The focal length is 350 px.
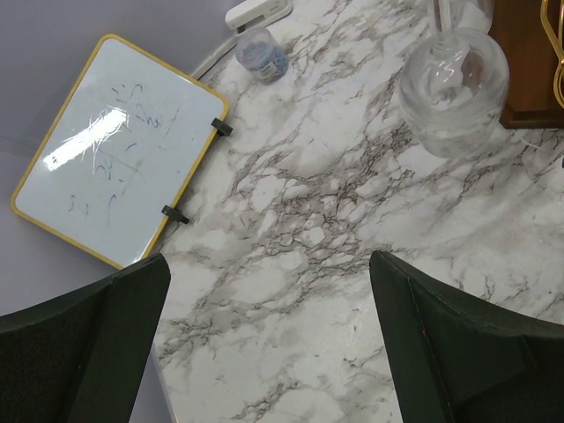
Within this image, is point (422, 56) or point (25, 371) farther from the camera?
point (422, 56)

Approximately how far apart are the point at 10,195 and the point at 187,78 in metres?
0.32

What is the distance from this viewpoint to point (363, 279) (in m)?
0.39

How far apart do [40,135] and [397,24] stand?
58.4cm

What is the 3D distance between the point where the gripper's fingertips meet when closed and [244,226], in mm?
333

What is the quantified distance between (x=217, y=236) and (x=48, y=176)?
0.26m

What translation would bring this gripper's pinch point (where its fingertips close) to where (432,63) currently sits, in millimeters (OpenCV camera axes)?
(99, -114, 64)

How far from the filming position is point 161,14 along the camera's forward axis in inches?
20.21

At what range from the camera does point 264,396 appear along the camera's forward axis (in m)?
0.41

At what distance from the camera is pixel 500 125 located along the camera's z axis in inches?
14.33

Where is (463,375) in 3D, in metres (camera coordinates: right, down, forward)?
(0.039, 0.035, 0.075)

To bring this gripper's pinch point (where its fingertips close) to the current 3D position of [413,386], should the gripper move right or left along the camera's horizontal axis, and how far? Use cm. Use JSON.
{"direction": "right", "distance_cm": 4.6}

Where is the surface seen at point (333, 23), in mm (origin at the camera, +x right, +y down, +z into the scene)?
(69, -277, 493)

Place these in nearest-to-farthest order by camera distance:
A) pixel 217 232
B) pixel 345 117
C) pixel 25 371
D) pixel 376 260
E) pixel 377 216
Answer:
1. pixel 25 371
2. pixel 376 260
3. pixel 377 216
4. pixel 345 117
5. pixel 217 232

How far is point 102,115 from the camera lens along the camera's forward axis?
0.50m

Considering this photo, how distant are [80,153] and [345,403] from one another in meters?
0.49

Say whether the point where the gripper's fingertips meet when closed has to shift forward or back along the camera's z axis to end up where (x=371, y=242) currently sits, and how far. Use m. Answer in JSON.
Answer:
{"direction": "forward", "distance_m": 0.247}

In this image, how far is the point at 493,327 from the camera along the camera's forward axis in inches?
2.66

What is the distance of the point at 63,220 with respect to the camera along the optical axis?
503 mm

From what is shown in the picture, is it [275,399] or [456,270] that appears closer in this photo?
[456,270]

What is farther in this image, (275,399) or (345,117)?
(345,117)

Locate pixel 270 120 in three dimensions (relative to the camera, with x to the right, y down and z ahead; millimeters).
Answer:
(-21, -139, 502)

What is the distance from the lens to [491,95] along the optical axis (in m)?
0.21

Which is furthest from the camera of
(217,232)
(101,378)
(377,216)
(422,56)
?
(217,232)

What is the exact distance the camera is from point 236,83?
0.55 metres

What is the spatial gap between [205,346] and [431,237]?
12.51 inches

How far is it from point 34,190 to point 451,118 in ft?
1.80
